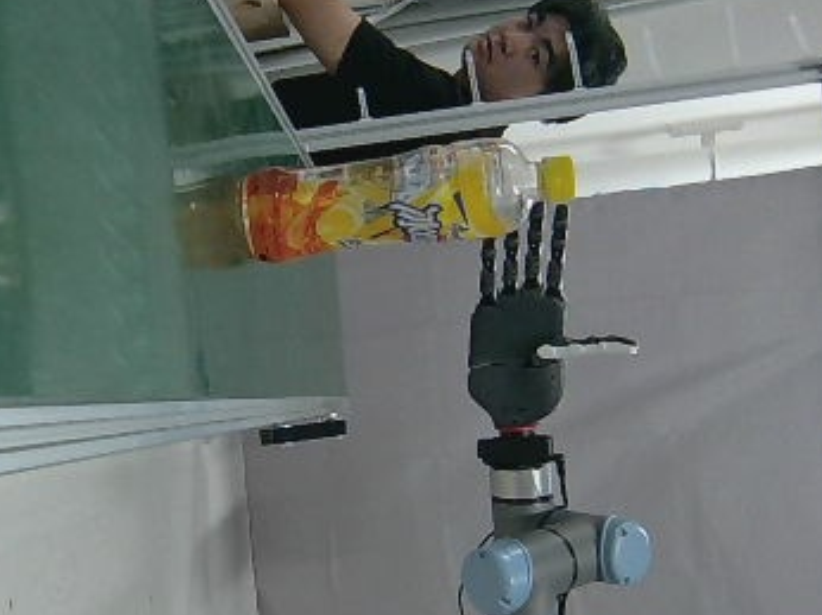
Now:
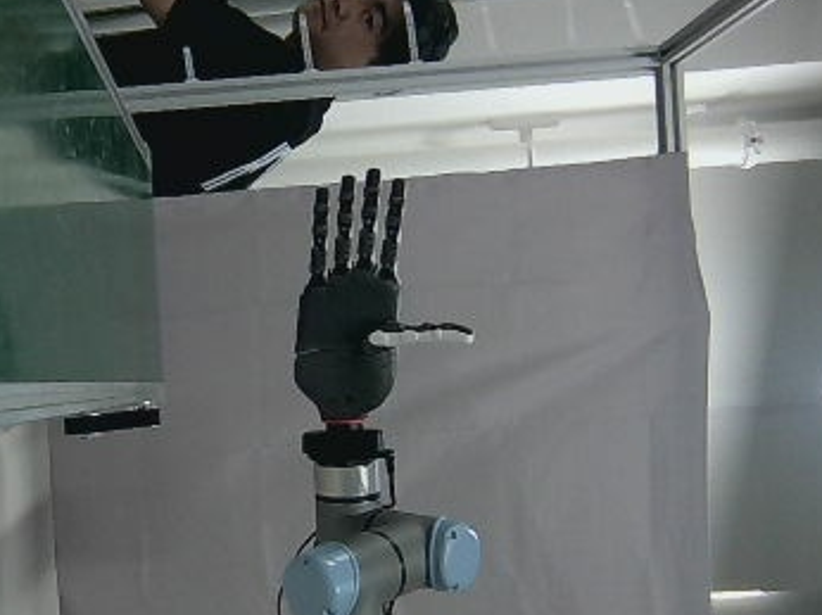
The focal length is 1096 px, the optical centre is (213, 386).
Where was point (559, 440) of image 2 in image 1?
[735, 444]
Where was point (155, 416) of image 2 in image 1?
[342, 427]
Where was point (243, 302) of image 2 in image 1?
[420, 321]
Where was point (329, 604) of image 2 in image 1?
[504, 593]
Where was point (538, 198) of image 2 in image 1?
[706, 210]
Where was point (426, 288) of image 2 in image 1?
[596, 302]
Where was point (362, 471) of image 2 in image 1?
[534, 474]
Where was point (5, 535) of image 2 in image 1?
[210, 533]
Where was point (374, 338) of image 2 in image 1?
[542, 352]
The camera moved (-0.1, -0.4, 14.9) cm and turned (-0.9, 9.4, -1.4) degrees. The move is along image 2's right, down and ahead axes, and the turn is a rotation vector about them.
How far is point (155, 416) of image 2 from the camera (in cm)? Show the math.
Match in image 1: (342, 427)
Lens distortion: small
Corrected for the turn = (342, 427) rotated by (0.9, -9.4, 1.4) degrees = (161, 410)
Parallax in x = 161 - 155 = 6 px, too small to triangulate
Depth ~ 134.4 cm
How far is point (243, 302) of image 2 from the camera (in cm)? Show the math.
Match in image 1: (420, 321)
Lens distortion: small
Corrected for the turn = (420, 321) rotated by (0.9, -9.4, 1.4) degrees = (240, 308)
Parallax in y = 308 - 302 = 6 px, too small to triangulate
Depth ~ 156.4 cm
